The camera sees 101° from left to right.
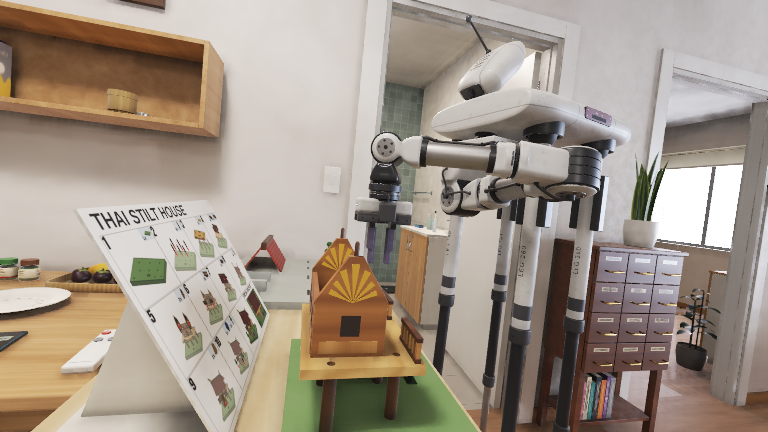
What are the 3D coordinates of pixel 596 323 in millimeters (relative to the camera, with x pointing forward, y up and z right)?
(1490, -500, 988)

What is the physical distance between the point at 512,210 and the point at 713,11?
6.394ft

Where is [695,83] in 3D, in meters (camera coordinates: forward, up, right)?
(1.921, 0.795, 1.868)

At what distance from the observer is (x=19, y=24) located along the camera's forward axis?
108.5 cm

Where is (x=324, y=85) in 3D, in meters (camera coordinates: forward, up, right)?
(1.393, 0.568, -0.259)

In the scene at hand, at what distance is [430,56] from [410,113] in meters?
1.02

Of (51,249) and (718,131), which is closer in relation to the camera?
(51,249)

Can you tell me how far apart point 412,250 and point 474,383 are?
1.37 m

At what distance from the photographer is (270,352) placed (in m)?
0.60

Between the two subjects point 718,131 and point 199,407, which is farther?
point 718,131

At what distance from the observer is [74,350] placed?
682mm

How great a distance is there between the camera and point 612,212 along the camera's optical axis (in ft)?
5.91

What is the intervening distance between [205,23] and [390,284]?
362.8 centimetres

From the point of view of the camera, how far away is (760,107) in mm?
2119

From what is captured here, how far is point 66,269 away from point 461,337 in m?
2.17

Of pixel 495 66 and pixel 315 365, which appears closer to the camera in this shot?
pixel 315 365

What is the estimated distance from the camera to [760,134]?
2099 millimetres

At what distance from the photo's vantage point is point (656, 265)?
1.55 metres

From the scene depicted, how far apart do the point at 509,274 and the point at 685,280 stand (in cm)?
468.7

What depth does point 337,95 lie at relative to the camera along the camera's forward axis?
140.9 centimetres

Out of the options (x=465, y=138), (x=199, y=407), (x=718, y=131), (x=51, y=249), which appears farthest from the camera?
(x=718, y=131)

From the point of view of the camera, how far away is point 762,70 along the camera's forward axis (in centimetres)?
199.4

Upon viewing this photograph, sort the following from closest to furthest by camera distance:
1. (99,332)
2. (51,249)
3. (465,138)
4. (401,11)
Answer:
(99,332), (465,138), (51,249), (401,11)
